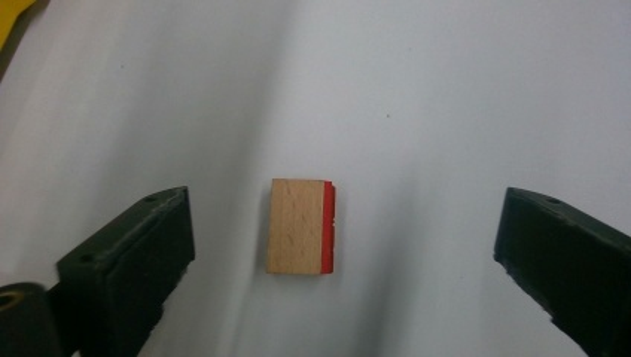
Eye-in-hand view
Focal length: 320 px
1. Not the length, the width: how wide is the small wooden block (metres)?
0.026
2. What depth does the camera see the small wooden block at (metres)?
0.123
